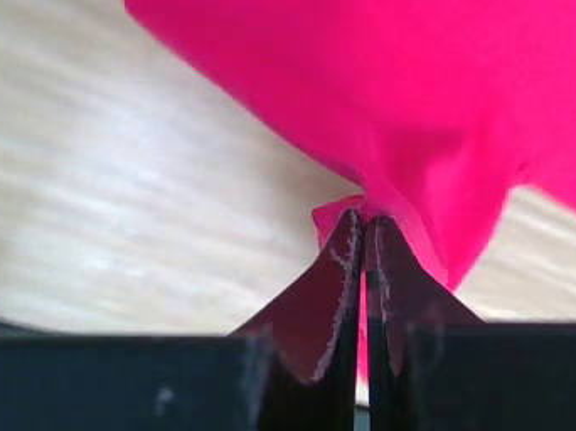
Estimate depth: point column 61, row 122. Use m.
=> 0.243
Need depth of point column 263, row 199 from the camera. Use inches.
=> 10.7
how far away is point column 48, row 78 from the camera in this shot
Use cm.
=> 23.5
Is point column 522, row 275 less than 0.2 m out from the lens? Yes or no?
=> No.
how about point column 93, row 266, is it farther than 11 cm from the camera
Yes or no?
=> Yes.
